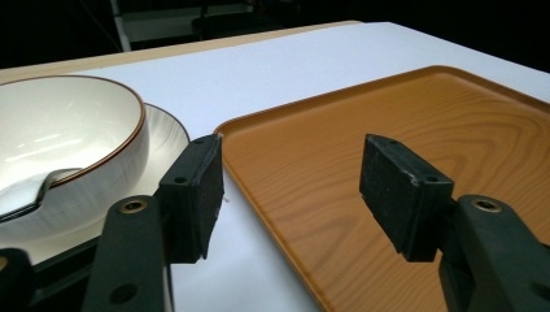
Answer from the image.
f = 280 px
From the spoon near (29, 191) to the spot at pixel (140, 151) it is 2.6 in.
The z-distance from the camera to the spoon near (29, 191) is 3.7 in.
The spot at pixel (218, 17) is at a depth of 50.2 in.
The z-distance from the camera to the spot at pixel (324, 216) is 7.9 in.
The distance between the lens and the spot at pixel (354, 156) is 9.9 in.
